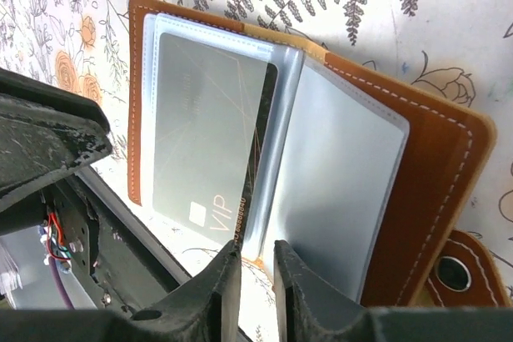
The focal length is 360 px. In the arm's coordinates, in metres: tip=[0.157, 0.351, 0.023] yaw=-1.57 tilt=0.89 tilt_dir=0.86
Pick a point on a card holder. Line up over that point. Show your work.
Card holder: pixel (453, 133)
Spot straight below the gripper: (273, 240)
Error right in the picture ≈ 0.067 m
Error up in the picture ≈ 0.054 m
Picture right, in the arm's axes = (cos(yaw), sin(yaw)) = (cos(-1.57), sin(-1.57)) = (0.001, -1.000)
Picture up, in the arm's axes = (-sin(yaw), cos(yaw)) = (1.000, 0.001)
Move = error right × picture right + error up × picture up = 0.067 × (0.001, -1.000) + 0.054 × (1.000, 0.001) = (0.054, -0.067) m
Target = tip + move = (0.157, 0.351) + (0.054, -0.067) = (0.211, 0.284) m
Length of the move = √(0.054² + (-0.067)²) = 0.086 m
Lined up to begin with (within 0.02 m)? 0.086 ≥ 0.02, so no
